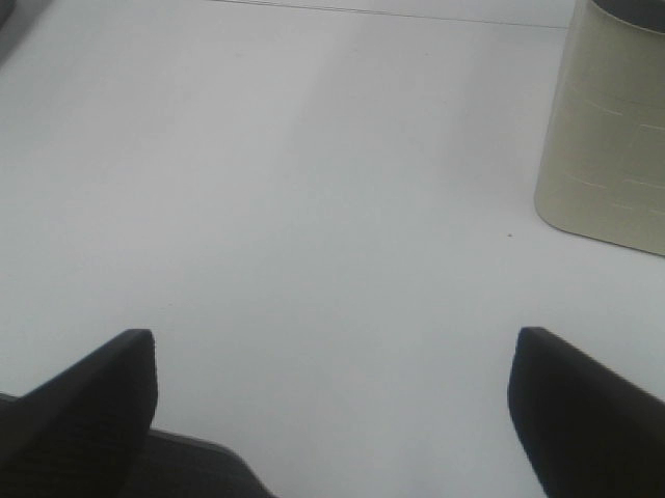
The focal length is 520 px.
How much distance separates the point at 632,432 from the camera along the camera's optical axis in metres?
0.078

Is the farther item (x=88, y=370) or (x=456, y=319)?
(x=456, y=319)

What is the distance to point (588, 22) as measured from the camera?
0.320 metres

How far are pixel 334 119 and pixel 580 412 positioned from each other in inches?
19.35

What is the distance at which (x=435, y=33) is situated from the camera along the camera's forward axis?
25.85 inches

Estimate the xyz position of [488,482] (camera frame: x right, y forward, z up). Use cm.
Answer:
(9.8, 33.1, -15.9)

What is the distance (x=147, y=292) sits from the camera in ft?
1.400

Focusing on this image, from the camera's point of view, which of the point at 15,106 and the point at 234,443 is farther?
the point at 15,106

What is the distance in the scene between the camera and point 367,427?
35.4cm

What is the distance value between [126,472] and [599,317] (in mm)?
384

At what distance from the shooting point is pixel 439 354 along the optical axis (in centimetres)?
38.6

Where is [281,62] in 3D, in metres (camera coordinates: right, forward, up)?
(-0.062, 0.626, 0.202)

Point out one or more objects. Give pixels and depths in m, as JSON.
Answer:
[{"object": "beige bin", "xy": [608, 135], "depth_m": 0.362}]

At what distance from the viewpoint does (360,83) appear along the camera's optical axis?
23.47 inches

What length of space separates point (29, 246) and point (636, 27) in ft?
1.585

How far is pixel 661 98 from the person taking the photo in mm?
324

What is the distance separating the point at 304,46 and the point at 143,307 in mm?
388
